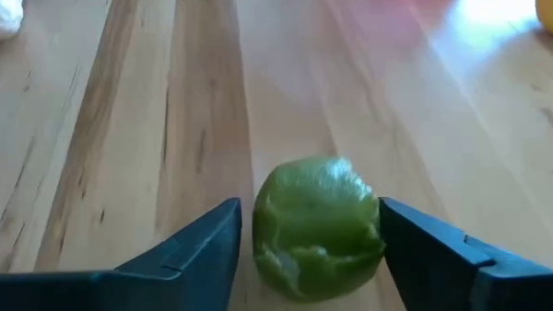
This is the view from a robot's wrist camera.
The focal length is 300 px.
1. Give the range difference of the spot at pixel [43, 22] relative to the green lime seen at [318, 226]. (Unit: cm) Reply in plain English.
11.2 centimeters behind.
2. camera to the spot at pixel [191, 291] distance pls
(Unit: cm) Reply in plain English.
Depth: 6.2 centimeters.
3. From the camera's point of view, which is nearer: the spot at pixel [39, 152] or the spot at pixel [477, 63]? Reply in plain English.
The spot at pixel [39, 152], it seems.
4. Work out how far the spot at pixel [119, 171] is from the spot at pixel [39, 152]. (Unit: cm) Reply in plain English.
It's about 4.1 centimeters.
